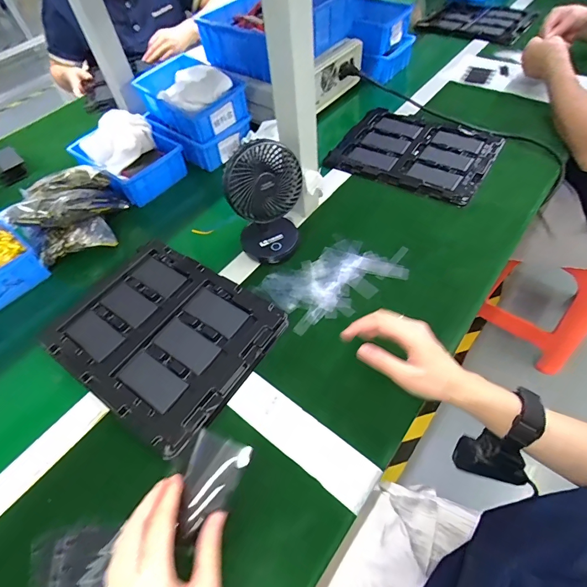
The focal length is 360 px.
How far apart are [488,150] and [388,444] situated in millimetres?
666

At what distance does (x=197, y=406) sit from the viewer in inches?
16.90

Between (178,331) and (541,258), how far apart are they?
95.9cm

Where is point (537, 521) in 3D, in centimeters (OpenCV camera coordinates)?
(22.3, 20.8, 33.3)

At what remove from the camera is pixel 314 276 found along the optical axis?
0.561 metres

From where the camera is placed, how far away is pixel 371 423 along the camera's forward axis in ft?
1.383

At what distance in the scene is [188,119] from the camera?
2.254 ft

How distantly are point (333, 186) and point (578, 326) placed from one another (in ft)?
3.225

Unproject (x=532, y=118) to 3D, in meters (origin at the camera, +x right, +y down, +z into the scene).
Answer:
(0.615, -0.453, 0.941)

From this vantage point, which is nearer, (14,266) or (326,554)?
(326,554)

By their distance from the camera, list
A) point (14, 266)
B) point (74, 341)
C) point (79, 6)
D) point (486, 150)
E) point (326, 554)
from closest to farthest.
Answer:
point (326, 554)
point (74, 341)
point (14, 266)
point (79, 6)
point (486, 150)

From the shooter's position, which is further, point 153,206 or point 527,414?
point 153,206

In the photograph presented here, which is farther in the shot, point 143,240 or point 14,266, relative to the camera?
point 143,240

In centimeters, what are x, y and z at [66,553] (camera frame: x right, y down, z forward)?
(-23.1, 26.4, 37.1)

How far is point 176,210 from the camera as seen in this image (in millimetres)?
761

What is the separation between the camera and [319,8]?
0.814m

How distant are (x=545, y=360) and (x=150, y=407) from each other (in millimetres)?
1397

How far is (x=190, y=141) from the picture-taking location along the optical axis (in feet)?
2.349

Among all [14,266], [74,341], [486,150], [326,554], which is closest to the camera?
[326,554]

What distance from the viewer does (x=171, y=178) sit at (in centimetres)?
72.3

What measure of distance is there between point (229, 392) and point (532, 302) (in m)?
1.581

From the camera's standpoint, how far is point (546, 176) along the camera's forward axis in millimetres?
780

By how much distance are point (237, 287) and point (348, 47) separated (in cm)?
74.8
